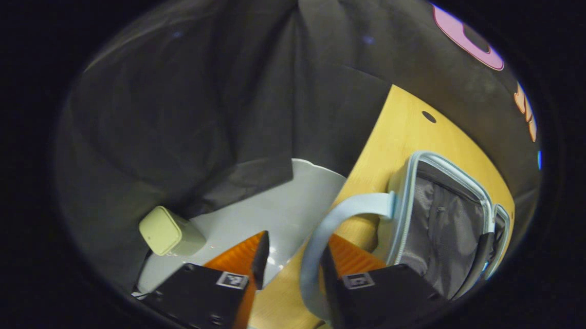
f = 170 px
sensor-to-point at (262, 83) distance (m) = 0.456
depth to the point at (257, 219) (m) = 0.698
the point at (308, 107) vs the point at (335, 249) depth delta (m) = 0.537
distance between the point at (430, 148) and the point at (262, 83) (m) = 0.507
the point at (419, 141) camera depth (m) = 0.276
